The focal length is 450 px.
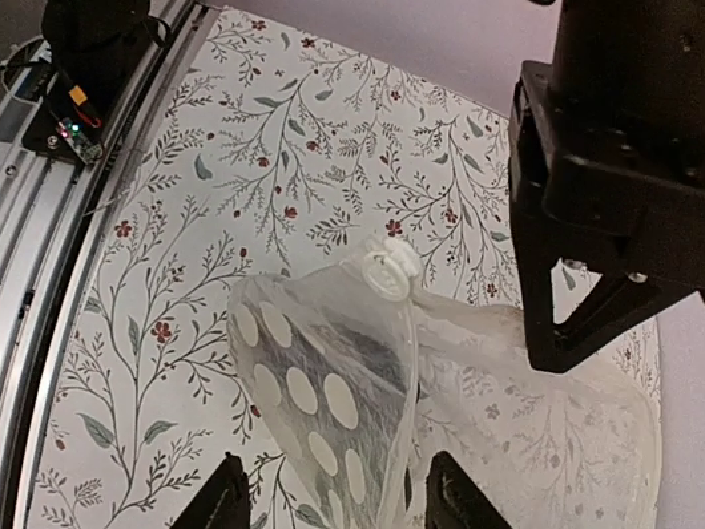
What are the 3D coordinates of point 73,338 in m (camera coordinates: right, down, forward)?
(-0.207, 0.058, 0.292)

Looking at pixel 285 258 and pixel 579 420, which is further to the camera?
pixel 579 420

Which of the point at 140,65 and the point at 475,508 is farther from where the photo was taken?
the point at 140,65

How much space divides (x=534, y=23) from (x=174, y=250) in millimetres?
505

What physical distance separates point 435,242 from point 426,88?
0.21m

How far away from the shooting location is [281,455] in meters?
0.33

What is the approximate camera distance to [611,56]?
77mm

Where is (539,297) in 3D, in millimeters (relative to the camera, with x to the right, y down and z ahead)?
(53, 10, 122)

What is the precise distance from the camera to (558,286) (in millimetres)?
504

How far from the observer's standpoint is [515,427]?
41.7cm

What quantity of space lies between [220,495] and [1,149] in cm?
39.1

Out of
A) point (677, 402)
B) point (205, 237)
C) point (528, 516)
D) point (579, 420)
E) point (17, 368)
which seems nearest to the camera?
point (17, 368)

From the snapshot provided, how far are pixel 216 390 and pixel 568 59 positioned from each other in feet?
1.03

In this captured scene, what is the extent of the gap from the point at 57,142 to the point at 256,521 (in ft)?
1.13

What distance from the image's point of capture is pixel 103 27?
0.881 feet

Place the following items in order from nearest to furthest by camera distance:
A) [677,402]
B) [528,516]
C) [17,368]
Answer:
[17,368], [528,516], [677,402]

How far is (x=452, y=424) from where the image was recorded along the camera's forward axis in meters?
0.39

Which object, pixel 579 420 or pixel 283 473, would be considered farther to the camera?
pixel 579 420

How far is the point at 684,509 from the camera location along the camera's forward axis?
435 mm

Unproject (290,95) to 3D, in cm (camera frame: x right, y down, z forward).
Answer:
(-6.3, -17.5, 44.4)

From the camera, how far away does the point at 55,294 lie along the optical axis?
0.30 metres

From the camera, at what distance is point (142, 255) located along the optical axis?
0.33 meters

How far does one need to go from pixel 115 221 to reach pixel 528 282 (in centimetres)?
32.6
